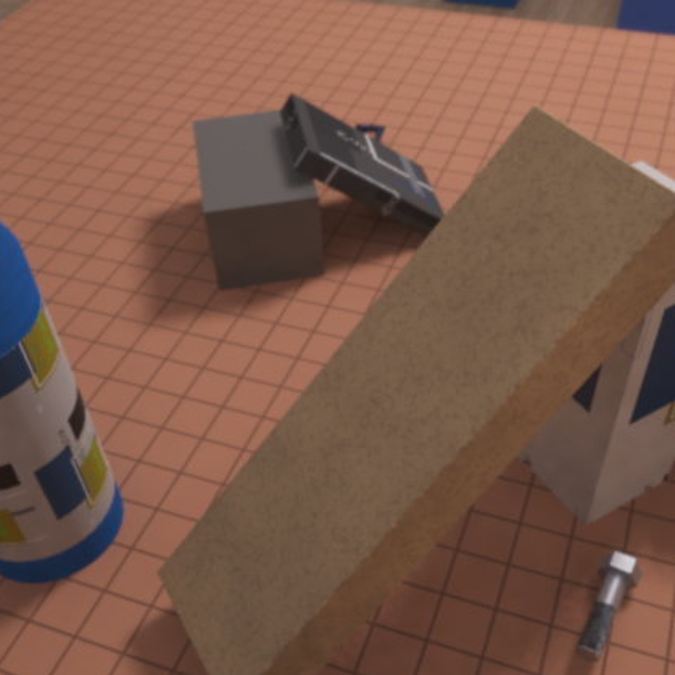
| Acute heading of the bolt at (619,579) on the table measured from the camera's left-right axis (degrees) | 61 |
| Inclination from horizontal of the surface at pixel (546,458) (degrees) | 90 |
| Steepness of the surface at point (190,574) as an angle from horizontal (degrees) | 41 |
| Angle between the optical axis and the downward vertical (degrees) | 48 |
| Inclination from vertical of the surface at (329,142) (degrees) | 53 |
